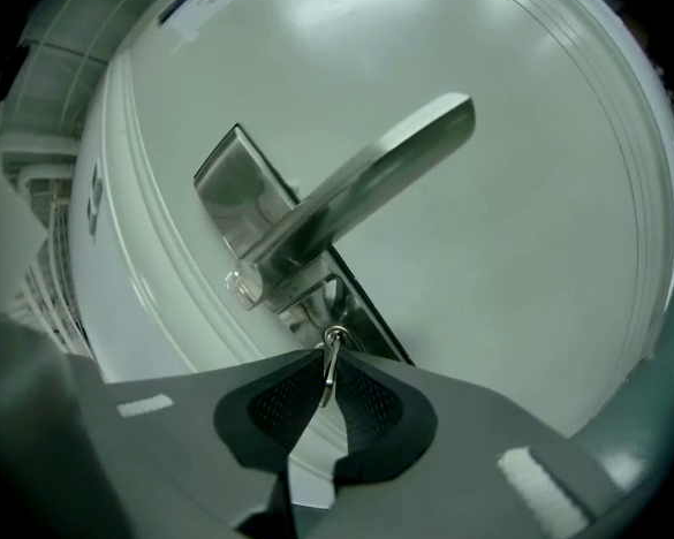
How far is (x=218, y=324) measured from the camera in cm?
14.8

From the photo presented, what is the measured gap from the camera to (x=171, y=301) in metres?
0.145

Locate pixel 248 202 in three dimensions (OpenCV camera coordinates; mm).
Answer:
(-64, -49, 112)

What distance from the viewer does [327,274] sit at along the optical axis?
0.112m

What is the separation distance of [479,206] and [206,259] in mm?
223

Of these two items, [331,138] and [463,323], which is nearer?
[331,138]

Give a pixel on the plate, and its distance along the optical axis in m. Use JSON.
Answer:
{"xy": [231, 187], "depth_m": 0.110}

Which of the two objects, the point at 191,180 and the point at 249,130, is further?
the point at 191,180

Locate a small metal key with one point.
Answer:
[328, 372]

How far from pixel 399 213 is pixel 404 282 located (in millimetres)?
47

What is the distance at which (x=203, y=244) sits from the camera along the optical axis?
0.440 feet

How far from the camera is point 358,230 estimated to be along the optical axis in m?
0.113

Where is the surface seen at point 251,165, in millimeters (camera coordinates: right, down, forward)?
(-61, -75, 105)

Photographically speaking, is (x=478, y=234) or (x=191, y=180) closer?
(x=478, y=234)

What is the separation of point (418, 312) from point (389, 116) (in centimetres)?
13.3

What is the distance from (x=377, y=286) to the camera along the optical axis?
0.393 ft

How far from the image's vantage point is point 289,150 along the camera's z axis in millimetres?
100

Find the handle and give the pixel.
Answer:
(386, 169)

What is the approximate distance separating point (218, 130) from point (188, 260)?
125 mm

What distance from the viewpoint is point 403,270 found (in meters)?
0.114
